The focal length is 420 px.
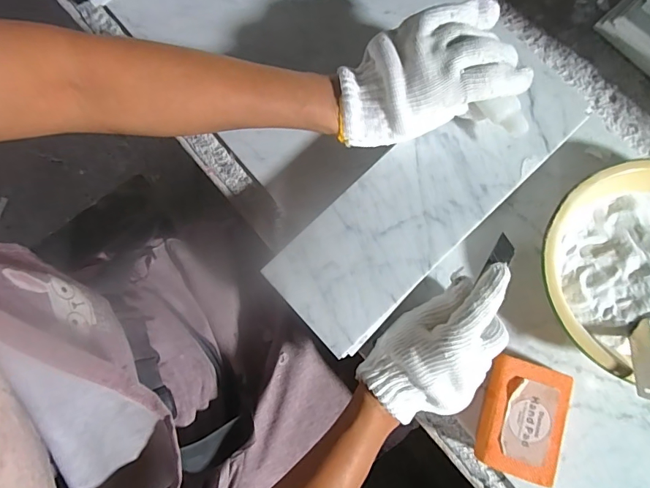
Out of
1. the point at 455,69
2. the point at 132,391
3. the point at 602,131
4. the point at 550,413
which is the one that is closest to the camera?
the point at 132,391

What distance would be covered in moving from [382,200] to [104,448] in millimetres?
269

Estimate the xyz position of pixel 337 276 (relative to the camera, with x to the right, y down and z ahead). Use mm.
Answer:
(11, 28, 363)

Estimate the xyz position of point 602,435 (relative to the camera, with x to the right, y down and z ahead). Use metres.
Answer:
(0.251, 0.173, 0.372)

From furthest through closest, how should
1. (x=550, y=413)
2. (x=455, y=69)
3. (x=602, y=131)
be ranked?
(x=602, y=131) > (x=550, y=413) > (x=455, y=69)

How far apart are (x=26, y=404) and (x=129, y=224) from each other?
1.396 feet

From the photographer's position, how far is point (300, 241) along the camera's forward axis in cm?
36.8

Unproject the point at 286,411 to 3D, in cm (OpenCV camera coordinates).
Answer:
(-4.2, 18.3, 45.6)

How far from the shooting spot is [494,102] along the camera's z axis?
1.107 ft

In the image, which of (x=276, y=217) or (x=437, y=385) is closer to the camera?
(x=437, y=385)

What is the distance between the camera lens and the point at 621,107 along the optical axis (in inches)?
17.22

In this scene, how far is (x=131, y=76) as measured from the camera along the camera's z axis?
0.291 meters

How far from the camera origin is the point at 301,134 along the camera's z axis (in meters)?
0.437

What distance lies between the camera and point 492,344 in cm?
33.5

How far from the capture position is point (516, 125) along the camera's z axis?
13.39 inches

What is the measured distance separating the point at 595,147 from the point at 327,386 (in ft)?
1.259

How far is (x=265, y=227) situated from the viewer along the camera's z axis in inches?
17.42

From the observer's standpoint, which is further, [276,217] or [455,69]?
[276,217]

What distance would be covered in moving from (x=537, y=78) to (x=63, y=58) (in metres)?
0.388

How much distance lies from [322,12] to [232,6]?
10.2 cm

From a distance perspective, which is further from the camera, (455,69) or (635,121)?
(635,121)

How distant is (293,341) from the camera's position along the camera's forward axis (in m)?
0.491

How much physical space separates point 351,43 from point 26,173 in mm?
1264
